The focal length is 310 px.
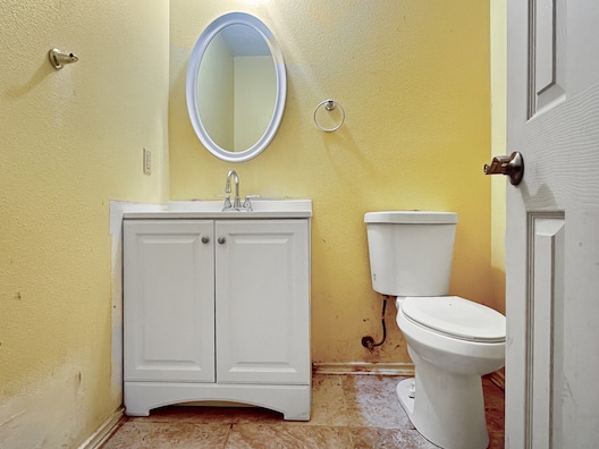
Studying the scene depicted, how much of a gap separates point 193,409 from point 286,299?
0.58 m

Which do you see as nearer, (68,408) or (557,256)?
(557,256)

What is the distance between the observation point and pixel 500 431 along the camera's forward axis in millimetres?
1137

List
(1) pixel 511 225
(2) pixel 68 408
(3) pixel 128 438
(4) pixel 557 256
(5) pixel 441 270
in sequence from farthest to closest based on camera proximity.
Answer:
(5) pixel 441 270, (3) pixel 128 438, (2) pixel 68 408, (1) pixel 511 225, (4) pixel 557 256

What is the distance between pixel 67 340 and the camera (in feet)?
2.93

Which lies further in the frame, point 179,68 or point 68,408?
point 179,68

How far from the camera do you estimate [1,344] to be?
70 cm

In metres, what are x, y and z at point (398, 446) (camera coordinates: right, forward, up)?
(0.33, 1.06, -0.73)

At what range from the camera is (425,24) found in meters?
1.54

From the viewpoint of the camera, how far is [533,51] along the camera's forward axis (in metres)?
0.55

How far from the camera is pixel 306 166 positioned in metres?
1.57

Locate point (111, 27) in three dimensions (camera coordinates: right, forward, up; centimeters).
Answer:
(-68, 109, 71)

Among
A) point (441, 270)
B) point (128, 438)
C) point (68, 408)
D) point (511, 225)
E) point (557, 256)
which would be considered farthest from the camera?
point (441, 270)

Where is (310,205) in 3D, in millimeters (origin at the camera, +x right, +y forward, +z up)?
(50, 1532, 94)

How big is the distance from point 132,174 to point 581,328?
4.50 feet

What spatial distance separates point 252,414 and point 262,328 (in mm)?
349

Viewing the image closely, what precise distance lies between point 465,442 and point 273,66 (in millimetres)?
1719

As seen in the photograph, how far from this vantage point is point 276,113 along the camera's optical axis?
1.55m

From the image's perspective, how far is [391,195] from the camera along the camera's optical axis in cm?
156

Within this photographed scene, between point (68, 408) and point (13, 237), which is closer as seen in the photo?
point (13, 237)

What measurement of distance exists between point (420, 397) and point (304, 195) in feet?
3.16

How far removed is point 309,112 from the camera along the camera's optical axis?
5.12 ft

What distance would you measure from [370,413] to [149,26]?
1886 millimetres
